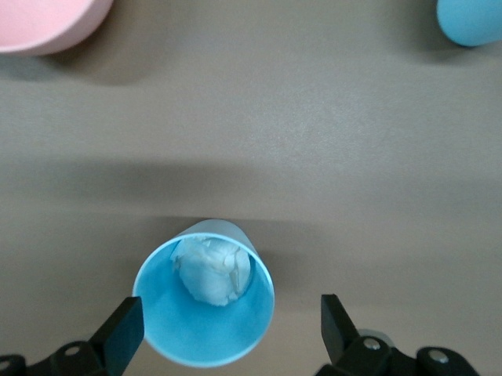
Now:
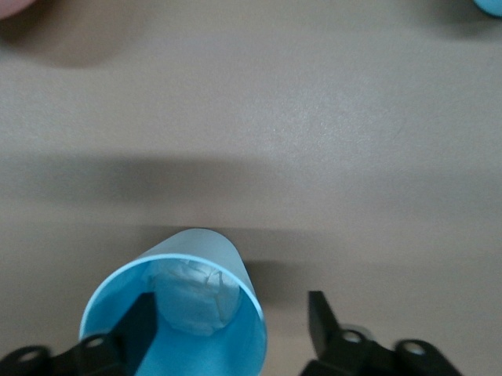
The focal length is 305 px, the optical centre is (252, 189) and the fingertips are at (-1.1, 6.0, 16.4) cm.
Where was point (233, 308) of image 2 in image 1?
[245, 283]
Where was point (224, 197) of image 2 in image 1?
[237, 193]
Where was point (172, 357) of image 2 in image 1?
[195, 323]
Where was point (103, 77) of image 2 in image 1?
[139, 93]
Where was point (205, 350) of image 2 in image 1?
[222, 317]
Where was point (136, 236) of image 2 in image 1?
[161, 225]
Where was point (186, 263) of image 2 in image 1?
[207, 246]
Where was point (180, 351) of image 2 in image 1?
[200, 318]
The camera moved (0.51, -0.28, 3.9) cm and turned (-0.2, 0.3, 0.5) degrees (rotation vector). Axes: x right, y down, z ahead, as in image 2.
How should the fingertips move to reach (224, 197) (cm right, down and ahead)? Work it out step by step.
Match in image 1: (237, 193)
Lens distortion: small
Corrected for the turn = (237, 193) rotated by (0.2, -0.3, -0.5) degrees = (235, 192)
Disparity in x = 235 - 224 = 11 px
Pixels from centre = 235 - 252 = -17 px
Depth = (focal length * move right - pixels from centre * move ahead) / disparity = (305 * 0.51 - (-17) * 3.9) / 11 = (155.55 - (-66.3)) / 11 = 221.85 / 11 = 20.2 cm
Right of the camera = (x - centre x) * depth / focal length = (224 - 252) * 20.2 / 305 = -1.9 cm
Down from the camera = (y - centre y) * depth / focal length = (197 - 189) * 20.2 / 305 = 0.5 cm
Offset = (right, down, depth) - fingertips = (-1.9, 0.5, 20.2) - (-1.1, 6.0, 16.4) = (-0.8, -5.5, 3.8) cm
Would the fingertips close on that exact spot? no
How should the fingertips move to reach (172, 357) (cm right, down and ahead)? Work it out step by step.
Match in image 1: (195, 323)
Lens distortion: small
Corrected for the turn = (195, 323) rotated by (0.2, -0.3, -0.5) degrees = (195, 322)
Disparity in y = 322 - 357 = -35 px
Pixels from centre = 322 - 189 = 133 px
Depth = (focal length * move down - pixels from centre * move ahead) / disparity = (305 * (-0.28) - 133 * 3.9) / (-35) = (-85.4 - 518.7) / (-35) = -604.1 / (-35) = 17.3 cm
Right of the camera ≈ -4.6 cm
Down from the camera ≈ 9.7 cm
Offset = (right, down, depth) - fingertips = (-4.6, 9.7, 17.3) - (-1.1, 6.0, 16.4) = (-3.5, 3.7, 0.9) cm
Would the fingertips close on that exact spot? no
